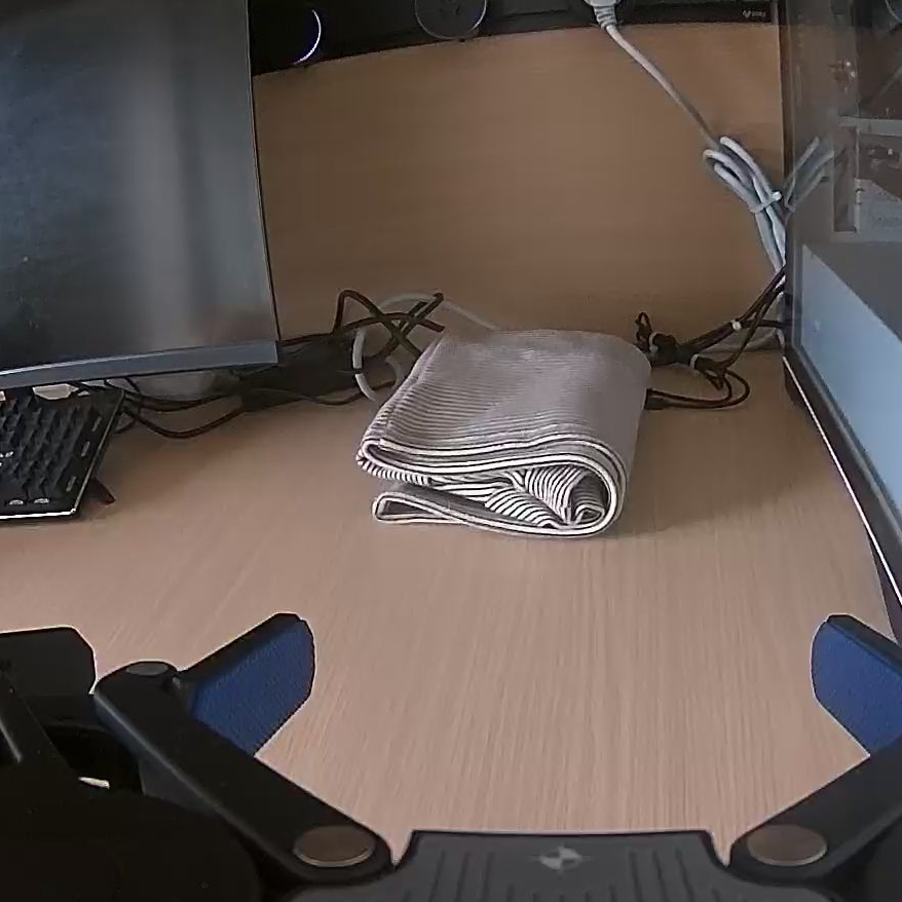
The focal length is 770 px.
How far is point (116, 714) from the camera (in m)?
0.071
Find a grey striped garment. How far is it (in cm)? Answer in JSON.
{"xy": [512, 434], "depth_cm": 43.9}
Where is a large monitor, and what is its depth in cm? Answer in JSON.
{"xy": [4, 174], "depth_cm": 45.9}
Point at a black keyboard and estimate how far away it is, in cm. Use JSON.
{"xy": [15, 456], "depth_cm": 51.0}
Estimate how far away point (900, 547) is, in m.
0.337
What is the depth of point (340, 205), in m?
0.646
